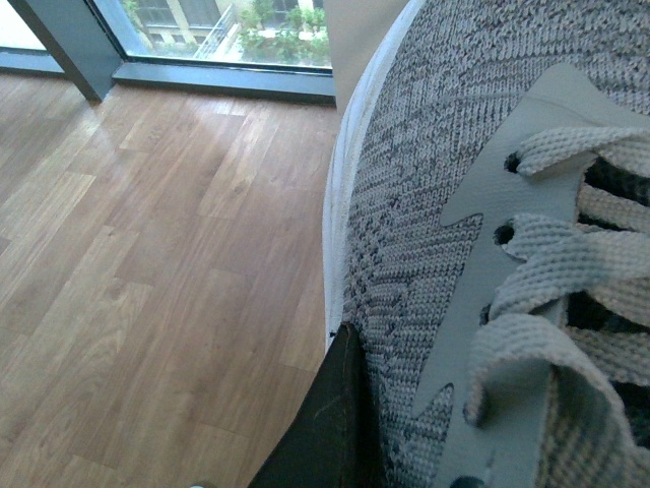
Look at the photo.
From where the picture was taken, the point at (523, 58) is about 0.086 m away.
When the point at (346, 439) and the point at (348, 178) are compared by distance to the camera, the closer is the point at (346, 439).
distance from the point at (348, 178) to the point at (346, 439) is roughly 0.077 m
Measured from the camera, the farther of the point at (37, 351) and the point at (444, 47) is the point at (37, 351).
The point at (640, 172) has a depth from the camera of 0.064 m.
The distance between the lens and the point at (371, 419) is 0.076 m.
